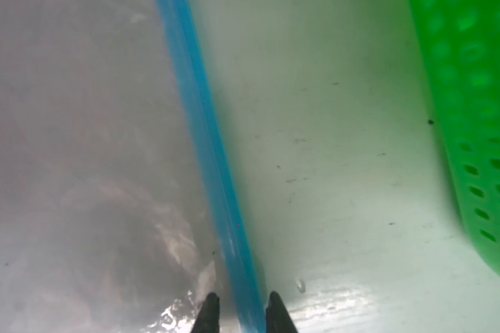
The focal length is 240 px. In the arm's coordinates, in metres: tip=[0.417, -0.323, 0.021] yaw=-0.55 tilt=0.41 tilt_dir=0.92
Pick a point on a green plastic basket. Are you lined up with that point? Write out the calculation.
Green plastic basket: pixel (499, 12)
Where the gripper would land: (240, 295)
Offset right in the image ~ 0.059 m
Offset up in the image ~ 0.087 m
Image right, in the arm's axes = (cos(yaw), sin(yaw)) = (cos(-0.55), sin(-0.55)) = (0.853, -0.523)
Image up, in the arm's axes = (-sin(yaw), cos(yaw)) = (0.523, 0.853)
Move = offset right * image right + offset up * image up = 0.059 * (0.853, -0.523) + 0.087 * (0.523, 0.853) = (0.096, 0.043) m
New position = tip + move = (0.417, -0.323) + (0.096, 0.043) = (0.513, -0.280) m
Length of the move = sqrt(0.096**2 + 0.043**2) = 0.105 m
Lined up (within 0.02 m)? 0.105 >= 0.02, so no
